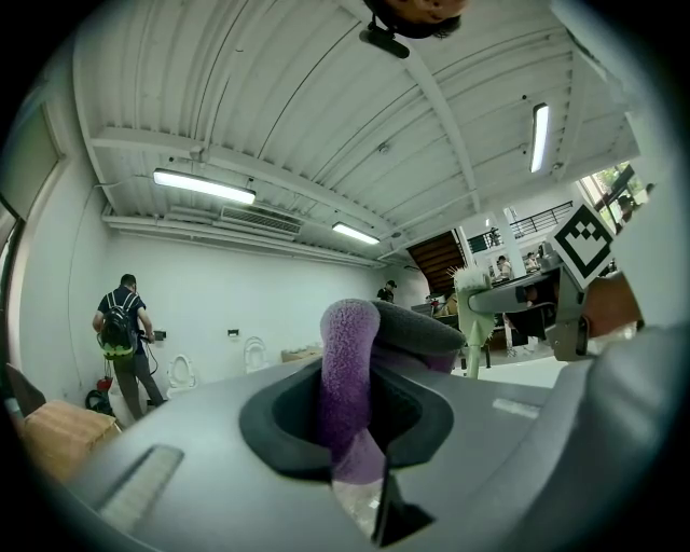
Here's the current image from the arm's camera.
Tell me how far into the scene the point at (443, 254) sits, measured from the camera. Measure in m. 3.890 m
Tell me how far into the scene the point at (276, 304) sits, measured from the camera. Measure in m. 2.724 m
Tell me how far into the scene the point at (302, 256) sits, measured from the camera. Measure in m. 3.228 m
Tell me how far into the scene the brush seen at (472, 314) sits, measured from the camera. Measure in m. 0.176 m
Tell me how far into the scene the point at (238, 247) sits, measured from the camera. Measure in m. 2.390 m
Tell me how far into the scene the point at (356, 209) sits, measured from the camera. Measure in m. 2.432 m
